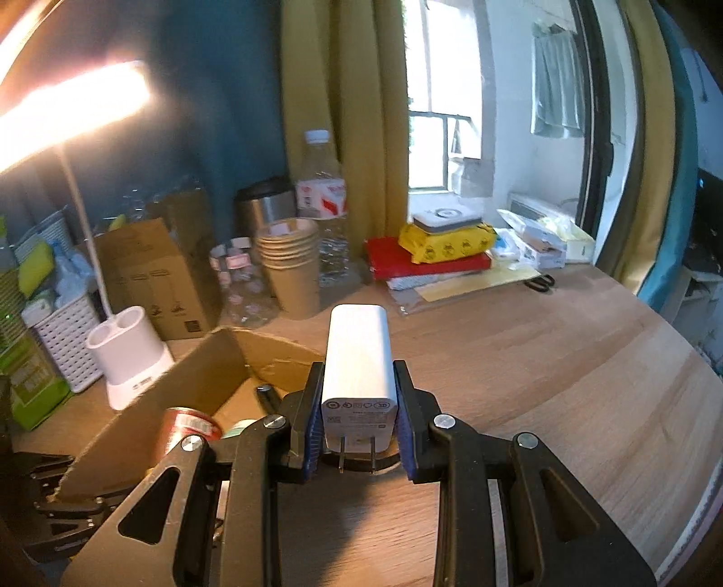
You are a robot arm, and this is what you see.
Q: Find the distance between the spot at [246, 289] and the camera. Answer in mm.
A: 309
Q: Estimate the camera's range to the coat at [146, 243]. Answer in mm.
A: Not in this picture
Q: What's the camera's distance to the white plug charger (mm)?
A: 106
